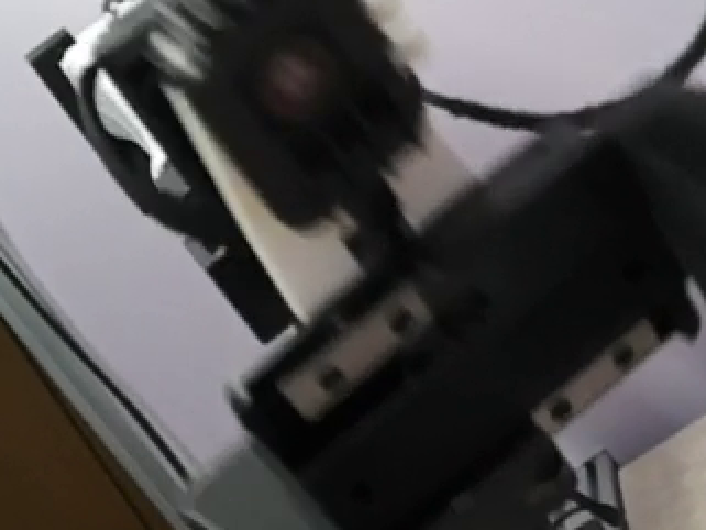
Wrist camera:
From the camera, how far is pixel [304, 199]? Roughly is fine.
21 cm
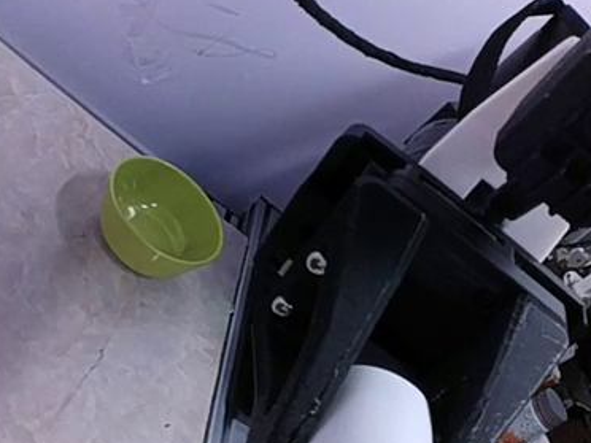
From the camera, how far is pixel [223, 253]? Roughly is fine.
56 cm
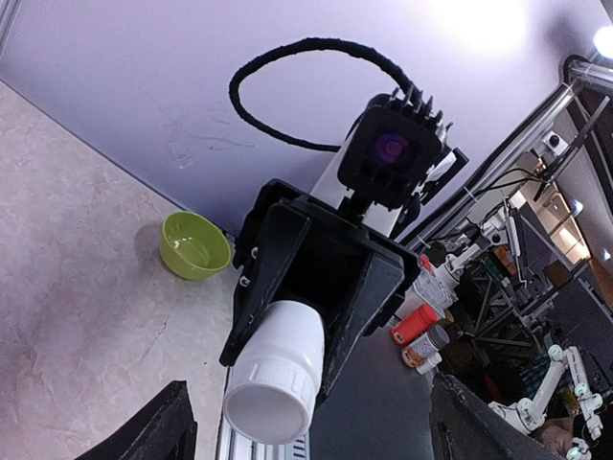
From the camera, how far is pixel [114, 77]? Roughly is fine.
52 cm
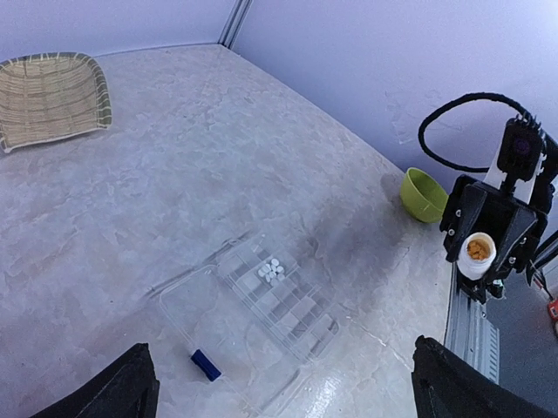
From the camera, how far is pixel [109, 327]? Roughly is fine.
20 cm
